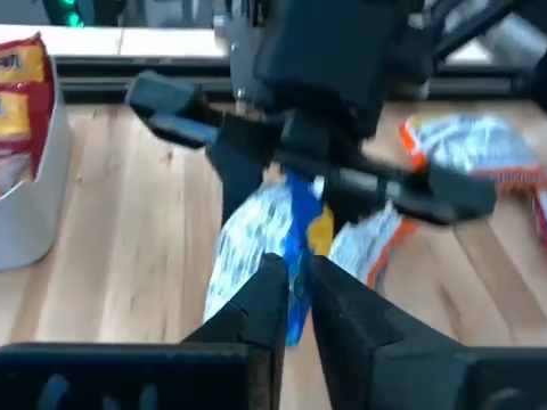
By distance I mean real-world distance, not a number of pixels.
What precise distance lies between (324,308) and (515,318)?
0.30 m

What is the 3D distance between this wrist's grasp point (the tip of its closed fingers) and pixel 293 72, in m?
0.08

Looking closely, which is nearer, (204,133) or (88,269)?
(204,133)

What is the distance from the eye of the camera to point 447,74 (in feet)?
1.69

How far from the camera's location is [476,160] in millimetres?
367

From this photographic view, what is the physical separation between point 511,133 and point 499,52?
10.25 inches

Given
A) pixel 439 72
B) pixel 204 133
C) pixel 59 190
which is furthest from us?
pixel 439 72

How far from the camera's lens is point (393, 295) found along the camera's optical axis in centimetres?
30.6

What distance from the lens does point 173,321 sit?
10.75 inches

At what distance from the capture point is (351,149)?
0.18 m

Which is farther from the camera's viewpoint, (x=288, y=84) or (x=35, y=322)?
(x=35, y=322)

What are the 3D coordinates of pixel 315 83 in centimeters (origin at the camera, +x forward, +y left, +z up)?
(14.3, -1.6, 4.7)

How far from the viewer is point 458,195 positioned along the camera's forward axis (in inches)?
6.46

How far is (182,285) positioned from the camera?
0.29 m

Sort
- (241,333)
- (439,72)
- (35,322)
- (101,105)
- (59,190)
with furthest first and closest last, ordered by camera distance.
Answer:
(439,72) → (101,105) → (59,190) → (35,322) → (241,333)

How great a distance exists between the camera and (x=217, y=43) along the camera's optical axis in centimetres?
51.7

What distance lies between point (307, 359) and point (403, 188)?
0.498 ft

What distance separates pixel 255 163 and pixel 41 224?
0.20 metres

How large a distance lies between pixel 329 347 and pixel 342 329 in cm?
1.2

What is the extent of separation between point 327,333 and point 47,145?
0.30 meters

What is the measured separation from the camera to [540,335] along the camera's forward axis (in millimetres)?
295

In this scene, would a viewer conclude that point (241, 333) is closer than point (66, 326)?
Yes

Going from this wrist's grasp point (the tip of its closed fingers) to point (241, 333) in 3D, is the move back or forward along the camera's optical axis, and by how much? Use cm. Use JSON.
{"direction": "back", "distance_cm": 4.8}

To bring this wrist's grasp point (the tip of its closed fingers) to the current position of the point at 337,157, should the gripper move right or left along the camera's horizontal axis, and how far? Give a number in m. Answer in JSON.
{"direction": "right", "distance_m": 0.022}

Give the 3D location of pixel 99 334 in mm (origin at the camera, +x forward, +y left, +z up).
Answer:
(261, 125, -93)

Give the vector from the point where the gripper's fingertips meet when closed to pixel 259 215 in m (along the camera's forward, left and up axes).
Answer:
(0.054, 0.015, 0.015)

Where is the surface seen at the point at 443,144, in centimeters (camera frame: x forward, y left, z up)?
(37.8, -17.4, 6.2)
